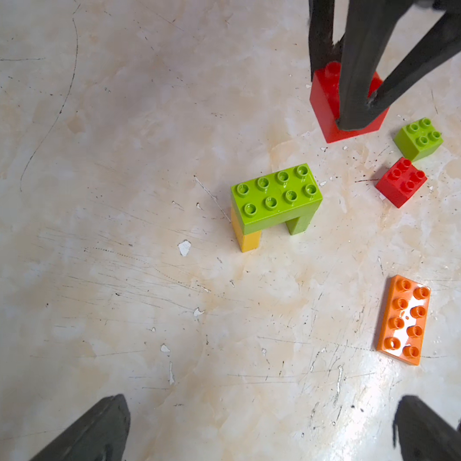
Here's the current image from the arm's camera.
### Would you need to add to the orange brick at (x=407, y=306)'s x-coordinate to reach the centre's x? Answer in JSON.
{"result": "no"}

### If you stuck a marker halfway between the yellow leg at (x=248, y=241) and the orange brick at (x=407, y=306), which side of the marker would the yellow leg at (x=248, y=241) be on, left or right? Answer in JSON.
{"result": "left"}

